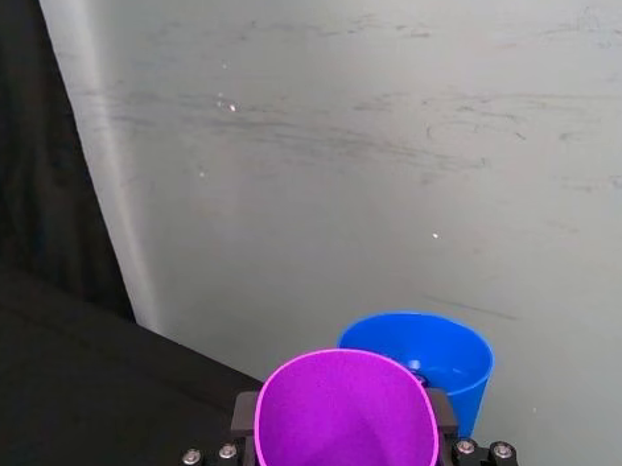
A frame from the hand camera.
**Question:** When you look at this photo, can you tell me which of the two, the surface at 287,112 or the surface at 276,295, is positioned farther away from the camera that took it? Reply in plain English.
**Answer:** The surface at 276,295 is the more distant one.

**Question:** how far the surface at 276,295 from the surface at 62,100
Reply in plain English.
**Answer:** Somewhere around 475 mm.

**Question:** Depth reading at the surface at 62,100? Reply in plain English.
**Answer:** 846 mm, roughly.

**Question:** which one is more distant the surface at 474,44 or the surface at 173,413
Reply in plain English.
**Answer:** The farther one is the surface at 474,44.

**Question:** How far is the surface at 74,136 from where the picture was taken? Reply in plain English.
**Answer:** 877 mm from the camera.

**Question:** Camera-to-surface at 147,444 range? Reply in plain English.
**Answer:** 405 mm.

